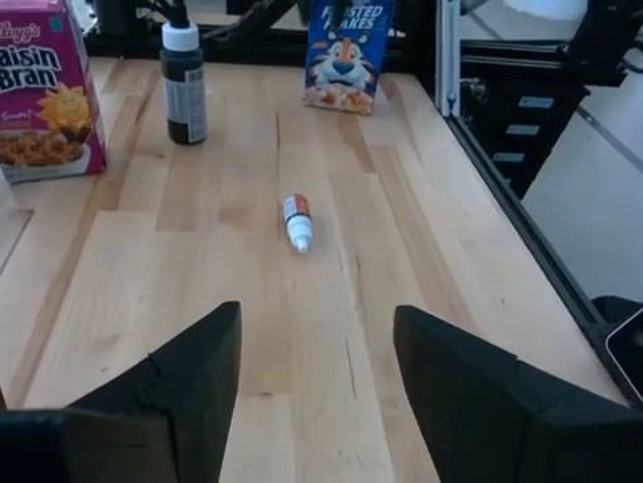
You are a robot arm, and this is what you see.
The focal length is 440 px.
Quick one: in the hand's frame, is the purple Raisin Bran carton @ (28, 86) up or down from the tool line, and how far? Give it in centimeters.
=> 5.7 cm up.
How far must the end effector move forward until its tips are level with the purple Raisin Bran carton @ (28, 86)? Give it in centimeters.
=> Approximately 20.9 cm.
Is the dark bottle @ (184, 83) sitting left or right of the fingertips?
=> Left.
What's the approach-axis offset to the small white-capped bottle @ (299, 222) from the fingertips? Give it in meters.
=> Approximately 0.190 m.
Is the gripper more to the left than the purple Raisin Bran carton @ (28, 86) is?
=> Nope.
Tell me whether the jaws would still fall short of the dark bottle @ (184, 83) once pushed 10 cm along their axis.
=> Yep.
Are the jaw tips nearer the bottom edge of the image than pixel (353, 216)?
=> Yep.
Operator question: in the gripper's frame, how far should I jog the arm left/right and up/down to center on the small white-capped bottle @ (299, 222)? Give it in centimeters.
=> 0.3 cm right; 3.2 cm down.
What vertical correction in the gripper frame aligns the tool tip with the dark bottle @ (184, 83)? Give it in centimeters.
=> 5.9 cm up.
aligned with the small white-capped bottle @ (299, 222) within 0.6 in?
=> Nope.
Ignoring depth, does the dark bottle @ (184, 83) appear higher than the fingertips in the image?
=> Yep.
